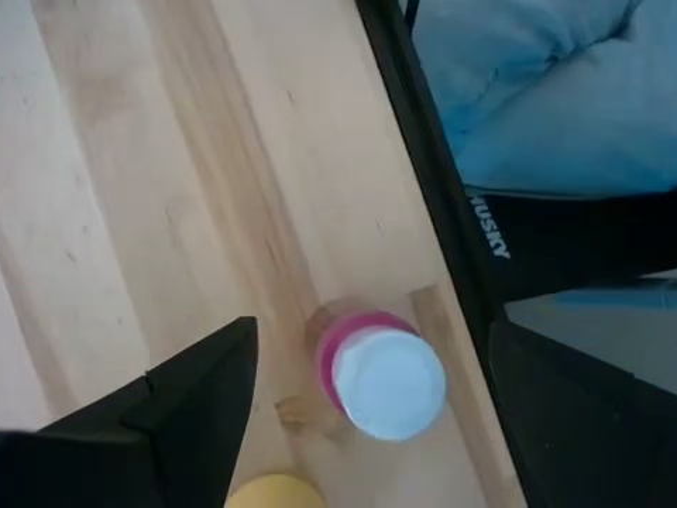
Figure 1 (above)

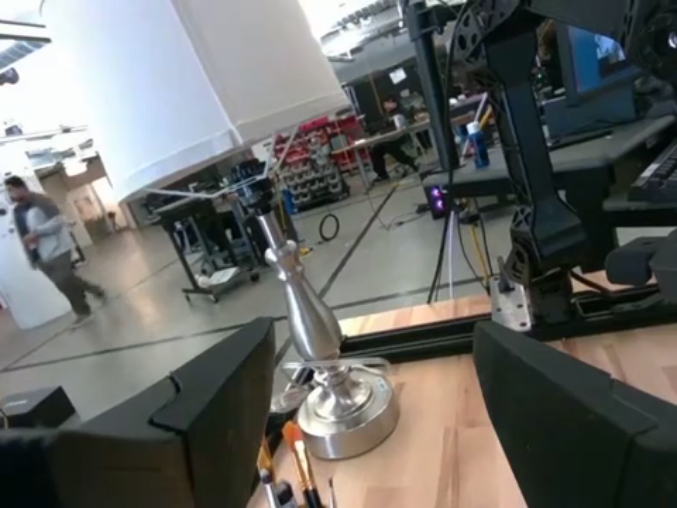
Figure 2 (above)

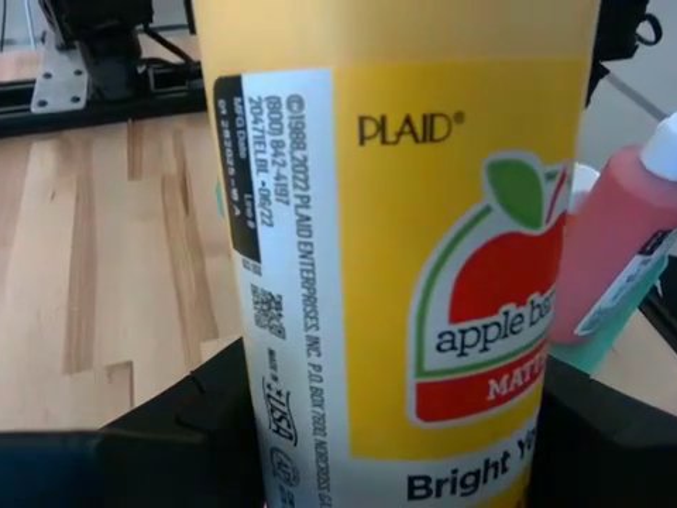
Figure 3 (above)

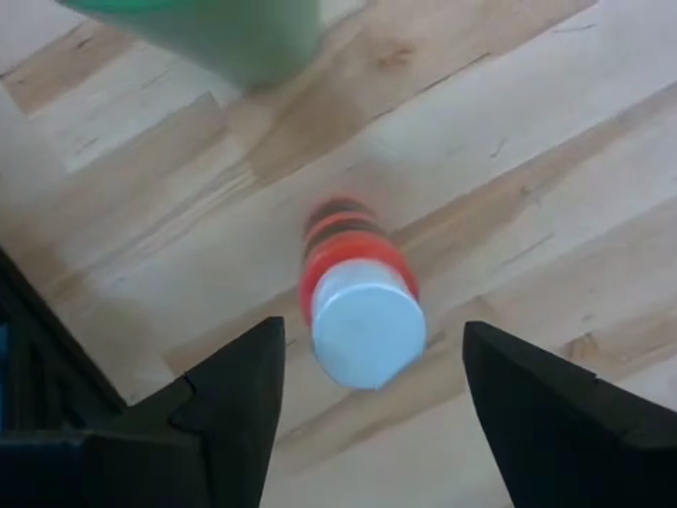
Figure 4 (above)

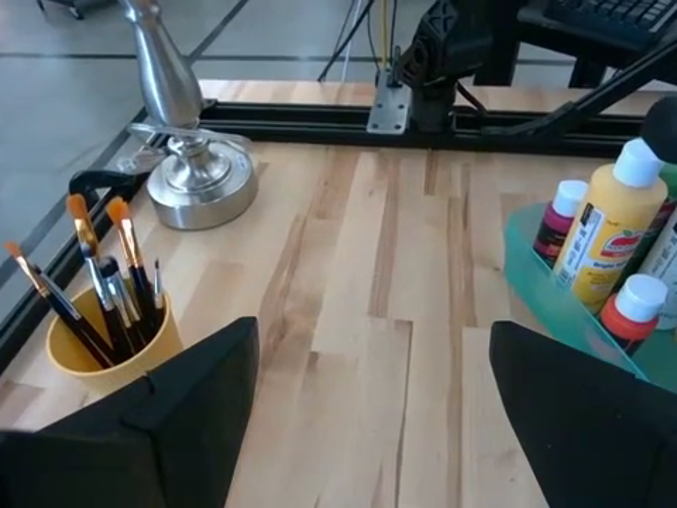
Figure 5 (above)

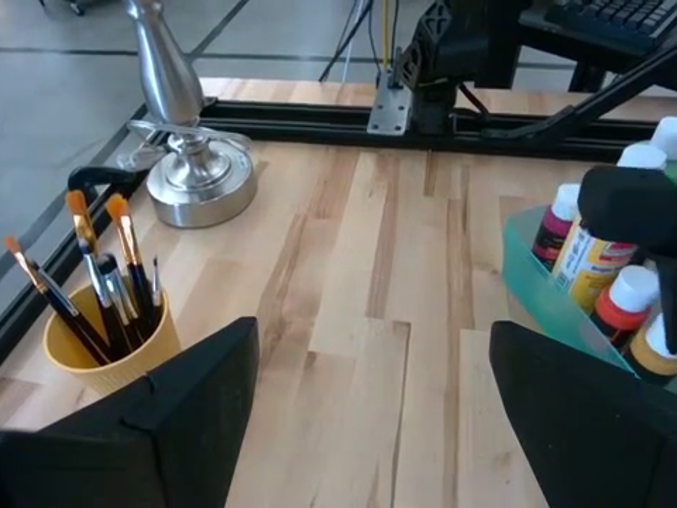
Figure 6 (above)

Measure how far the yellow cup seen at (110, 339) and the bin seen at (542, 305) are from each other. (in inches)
Estimated: 13.8 inches.
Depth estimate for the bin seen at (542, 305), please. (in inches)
It's about 15.6 inches away.
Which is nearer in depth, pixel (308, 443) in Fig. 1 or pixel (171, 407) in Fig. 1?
Pixel (171, 407) in Fig. 1 is nearer.
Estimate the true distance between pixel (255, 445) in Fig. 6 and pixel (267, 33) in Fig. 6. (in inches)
They're about 128.1 inches apart.
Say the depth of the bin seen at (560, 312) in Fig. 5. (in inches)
That's 14.8 inches.
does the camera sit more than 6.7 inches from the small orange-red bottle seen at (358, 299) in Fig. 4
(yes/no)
no
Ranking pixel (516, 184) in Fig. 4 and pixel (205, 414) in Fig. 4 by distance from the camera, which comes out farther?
Pixel (516, 184) in Fig. 4 is the more distant one.
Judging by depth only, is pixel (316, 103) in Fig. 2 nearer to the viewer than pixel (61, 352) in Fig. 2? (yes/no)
yes
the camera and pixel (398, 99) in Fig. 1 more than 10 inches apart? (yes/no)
no
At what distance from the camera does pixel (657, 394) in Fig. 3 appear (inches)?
About 11.8 inches.
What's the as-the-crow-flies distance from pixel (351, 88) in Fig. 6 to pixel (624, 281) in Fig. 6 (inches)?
Estimated: 21.0 inches.
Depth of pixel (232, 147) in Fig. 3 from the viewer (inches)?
Roughly 2.1 inches.
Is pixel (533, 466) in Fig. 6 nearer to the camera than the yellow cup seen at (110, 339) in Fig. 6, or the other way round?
That's pixel (533, 466) in Fig. 6.
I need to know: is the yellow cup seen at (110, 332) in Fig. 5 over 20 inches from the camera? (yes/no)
no
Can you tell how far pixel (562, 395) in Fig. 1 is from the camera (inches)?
I'd say 3.1 inches.
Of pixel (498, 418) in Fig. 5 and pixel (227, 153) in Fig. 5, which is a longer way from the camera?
Pixel (227, 153) in Fig. 5.
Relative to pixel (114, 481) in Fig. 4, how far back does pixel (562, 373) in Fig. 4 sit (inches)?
Pixel (562, 373) in Fig. 4 is farther by 1.5 inches.
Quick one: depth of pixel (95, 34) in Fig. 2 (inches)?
Estimated at 14.9 inches.
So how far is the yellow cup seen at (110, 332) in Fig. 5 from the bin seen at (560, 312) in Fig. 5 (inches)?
I'd say 13.9 inches.
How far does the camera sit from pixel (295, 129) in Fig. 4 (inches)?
Estimated at 7.3 inches.
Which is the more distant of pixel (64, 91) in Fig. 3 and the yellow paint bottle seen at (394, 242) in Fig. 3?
Pixel (64, 91) in Fig. 3.
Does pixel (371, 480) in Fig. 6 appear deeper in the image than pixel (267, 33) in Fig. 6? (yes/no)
no
